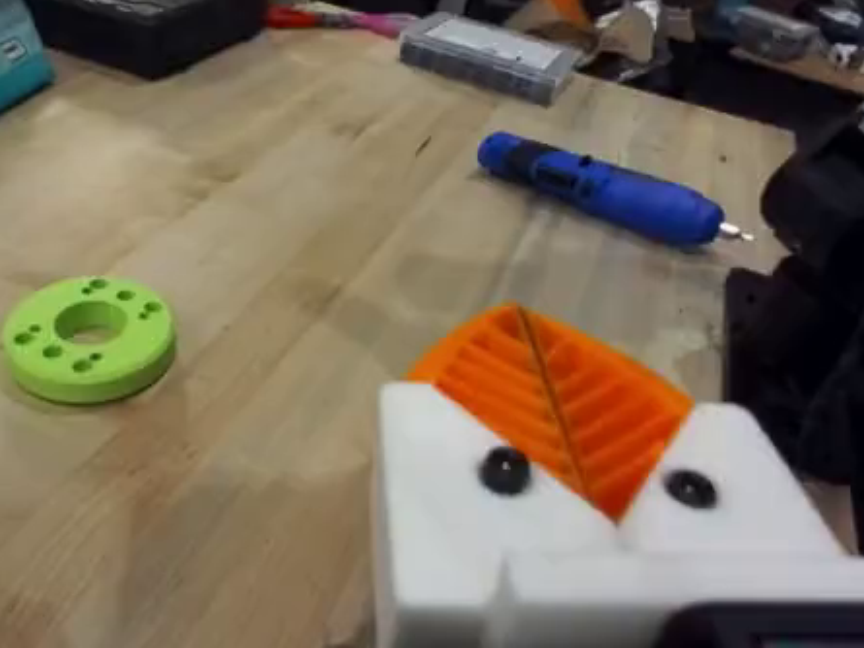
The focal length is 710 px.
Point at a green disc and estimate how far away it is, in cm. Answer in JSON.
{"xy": [88, 338], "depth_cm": 40.2}
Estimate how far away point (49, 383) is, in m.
0.353
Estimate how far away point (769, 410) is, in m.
0.411
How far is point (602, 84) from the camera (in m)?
0.881
